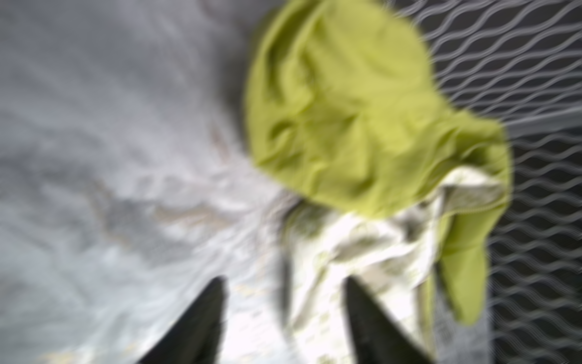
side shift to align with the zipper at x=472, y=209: 314 millimeters right
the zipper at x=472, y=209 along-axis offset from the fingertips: 212 millimeters
